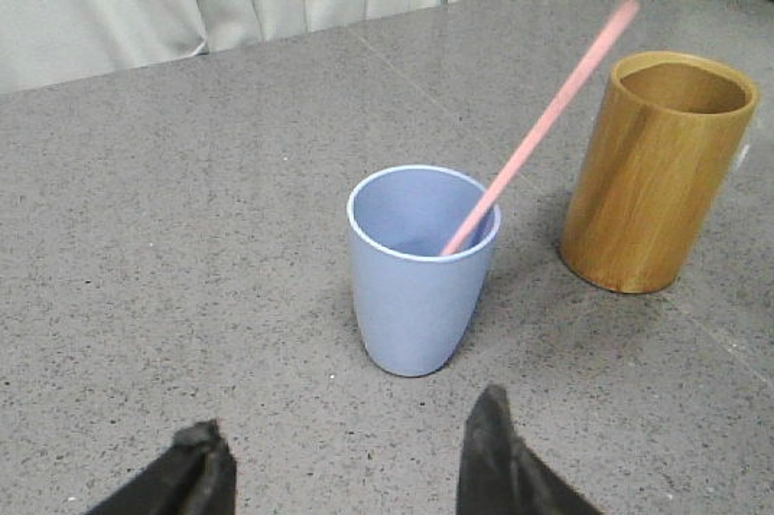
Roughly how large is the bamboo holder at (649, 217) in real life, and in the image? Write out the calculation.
True size ≈ 15.0 cm
Opposite edges: (616, 291), (694, 57)
Size in pixels = √((694 − 616)² + (291 − 57)²) = 247 px
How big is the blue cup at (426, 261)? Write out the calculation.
True size ≈ 11.8 cm
Opposite edges: (420, 164), (434, 370)
Size in pixels = √((434 − 420)² + (370 − 164)²) = 206 px
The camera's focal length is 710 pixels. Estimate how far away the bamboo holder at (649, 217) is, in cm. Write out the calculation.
Depth = focal length × true size / size in pixels = 710 × 15.0 / 247 = 43.1 cm
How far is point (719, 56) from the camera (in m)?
0.73
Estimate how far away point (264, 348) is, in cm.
43.5
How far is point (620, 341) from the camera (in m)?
0.45
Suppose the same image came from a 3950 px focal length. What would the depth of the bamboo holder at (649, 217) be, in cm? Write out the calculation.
Depth = focal length × true size / size in pixels = 3950 × 15.0 / 247 = 239.9 cm
